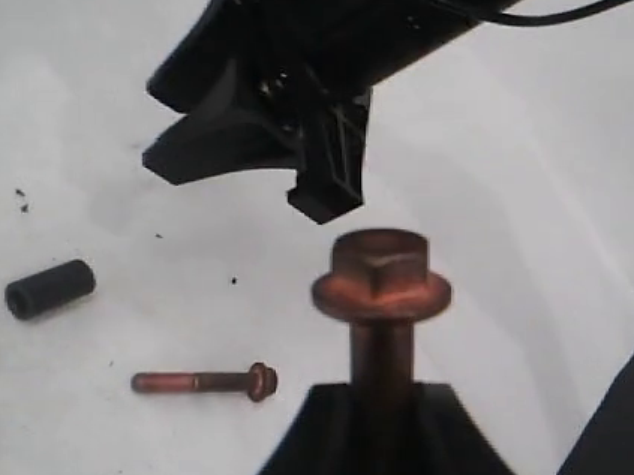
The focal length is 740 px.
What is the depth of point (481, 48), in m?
0.81
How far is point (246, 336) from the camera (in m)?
0.40
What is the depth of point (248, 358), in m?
0.39
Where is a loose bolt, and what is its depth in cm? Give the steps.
Pixel: (206, 381)
Opposite edges: (131, 382), (278, 382)
Size in pixels = 278 − 131 = 147 px
Real size ≈ 7.4 cm
Distance = focal length × real size ÷ size in pixels = 740 × 7.4 ÷ 147 = 37.3 cm
